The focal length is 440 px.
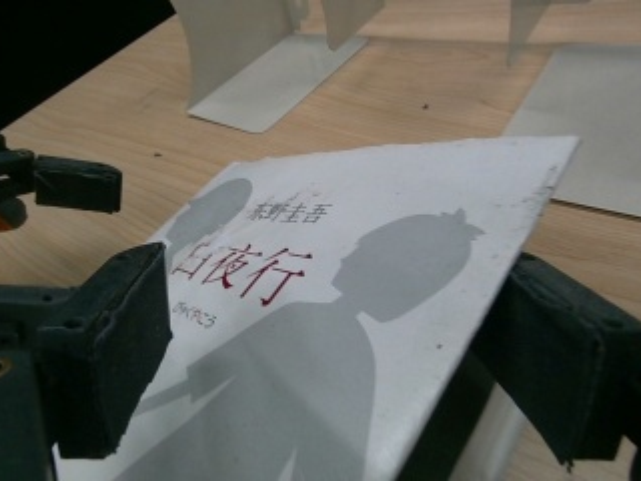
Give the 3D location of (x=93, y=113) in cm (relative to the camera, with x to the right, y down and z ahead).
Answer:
(-21.3, -12.0, 39.0)

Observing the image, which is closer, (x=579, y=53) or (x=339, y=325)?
(x=339, y=325)

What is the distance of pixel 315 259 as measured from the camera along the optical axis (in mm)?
115

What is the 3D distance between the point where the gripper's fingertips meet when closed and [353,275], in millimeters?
17

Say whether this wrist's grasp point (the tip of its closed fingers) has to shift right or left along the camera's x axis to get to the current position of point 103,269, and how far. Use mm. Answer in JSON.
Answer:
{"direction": "left", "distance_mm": 40}

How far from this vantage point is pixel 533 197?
0.095 m

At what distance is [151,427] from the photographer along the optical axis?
0.296 feet

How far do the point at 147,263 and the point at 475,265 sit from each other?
6.4 cm

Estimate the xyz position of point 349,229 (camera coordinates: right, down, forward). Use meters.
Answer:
(0.008, -0.003, 0.121)

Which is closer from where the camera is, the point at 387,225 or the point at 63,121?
the point at 387,225

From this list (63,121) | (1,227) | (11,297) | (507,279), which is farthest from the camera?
(63,121)

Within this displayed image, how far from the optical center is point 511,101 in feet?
0.817

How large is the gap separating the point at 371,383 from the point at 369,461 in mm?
13

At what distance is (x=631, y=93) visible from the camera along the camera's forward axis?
0.227 metres

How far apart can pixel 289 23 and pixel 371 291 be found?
1.162 ft

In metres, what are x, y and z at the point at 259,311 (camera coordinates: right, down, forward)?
(-0.015, 0.017, 0.105)

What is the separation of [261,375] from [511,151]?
82 mm

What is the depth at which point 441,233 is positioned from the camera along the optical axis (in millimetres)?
97

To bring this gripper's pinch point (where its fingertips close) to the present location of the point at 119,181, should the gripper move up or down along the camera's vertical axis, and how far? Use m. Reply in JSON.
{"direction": "up", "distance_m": 0.035}

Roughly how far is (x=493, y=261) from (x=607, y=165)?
0.151m

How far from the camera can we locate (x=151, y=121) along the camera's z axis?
0.347 metres

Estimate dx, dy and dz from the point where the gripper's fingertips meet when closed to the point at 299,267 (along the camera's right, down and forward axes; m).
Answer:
(-0.004, 0.001, 0.003)

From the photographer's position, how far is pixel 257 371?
3.47 inches

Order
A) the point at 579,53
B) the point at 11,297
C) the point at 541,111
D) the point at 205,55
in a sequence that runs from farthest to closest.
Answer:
the point at 205,55 > the point at 579,53 > the point at 541,111 > the point at 11,297

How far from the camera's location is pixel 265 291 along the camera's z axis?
4.46 inches

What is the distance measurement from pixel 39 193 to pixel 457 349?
0.202 meters
